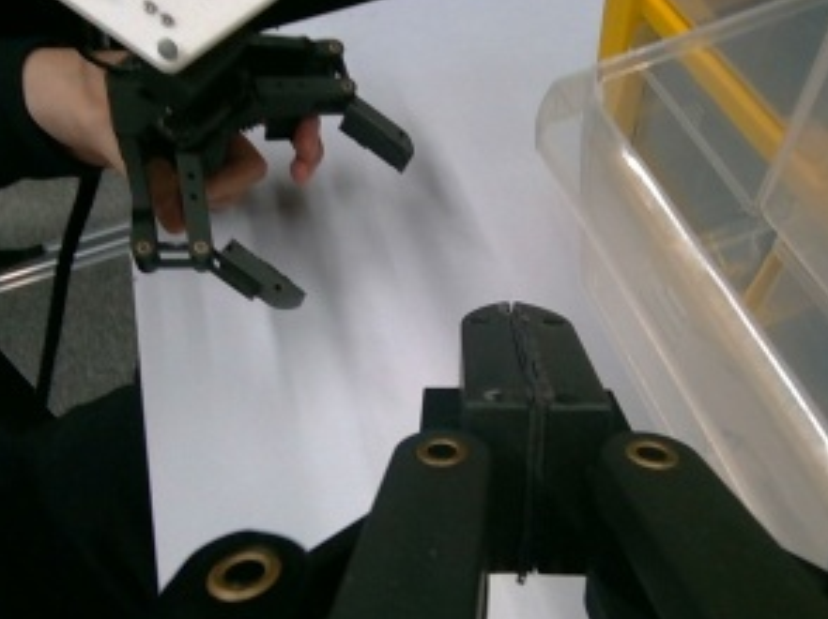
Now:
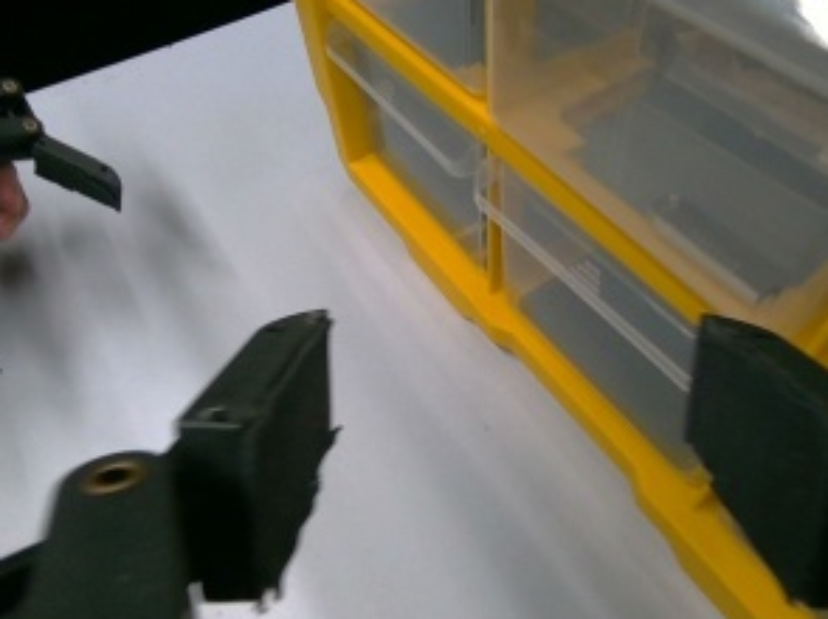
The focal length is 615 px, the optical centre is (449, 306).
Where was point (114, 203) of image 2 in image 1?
[398, 165]
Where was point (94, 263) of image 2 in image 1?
[358, 208]
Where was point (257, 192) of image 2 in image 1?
[506, 161]
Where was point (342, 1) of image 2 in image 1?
[660, 6]
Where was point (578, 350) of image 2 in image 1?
out of view
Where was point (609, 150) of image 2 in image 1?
out of view
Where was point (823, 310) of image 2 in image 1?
out of view
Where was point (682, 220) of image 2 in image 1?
out of view
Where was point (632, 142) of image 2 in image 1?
out of view
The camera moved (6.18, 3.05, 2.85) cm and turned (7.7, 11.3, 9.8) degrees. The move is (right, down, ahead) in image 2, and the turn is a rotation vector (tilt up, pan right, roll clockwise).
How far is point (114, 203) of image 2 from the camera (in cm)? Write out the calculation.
Same point in image 1: (398, 165)
Lens distortion: small
Corrected for the turn = (398, 165) rotated by (-7.7, -11.3, -9.8) degrees = (258, 267)
Parallax in x = 258 − 114 = 144 px
Pixels from centre = 258 − 449 = -191 px
Depth = (focal length × move right − pixels from centre × move ahead) ÷ parallax = (615 × 6.18 − (-191) × 2.85) ÷ 144 = (3800.7 − (-544.35)) ÷ 144 = 4345.05 ÷ 144 = 30.2 cm
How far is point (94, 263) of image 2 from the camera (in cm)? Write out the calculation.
Same point in image 1: (358, 208)
Lens distortion: small
Corrected for the turn = (358, 208) rotated by (-7.7, -11.3, -9.8) degrees = (222, 317)
Parallax in x = 222 − 94 = 128 px
Pixels from centre = 222 − 449 = -227 px
Depth = (focal length × move right − pixels from centre × move ahead) ÷ parallax = (615 × 6.18 − (-227) × 2.85) ÷ 128 = (3800.7 − (-646.95)) ÷ 128 = 4447.65 ÷ 128 = 34.7 cm
